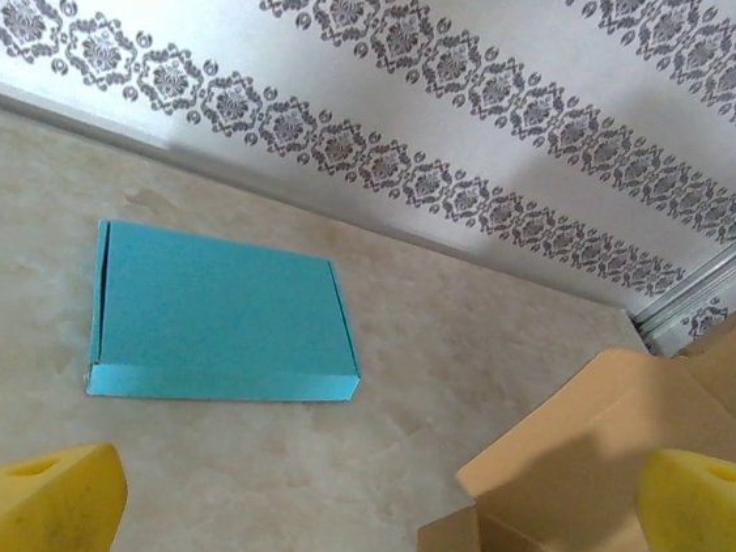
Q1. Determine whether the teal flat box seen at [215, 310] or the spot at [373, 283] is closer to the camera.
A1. The teal flat box seen at [215, 310]

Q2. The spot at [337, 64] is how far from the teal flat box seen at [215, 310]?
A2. 27.0 centimeters

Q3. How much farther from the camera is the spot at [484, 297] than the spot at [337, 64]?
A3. 15.2 centimeters

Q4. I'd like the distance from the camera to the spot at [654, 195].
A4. 68.6 centimeters

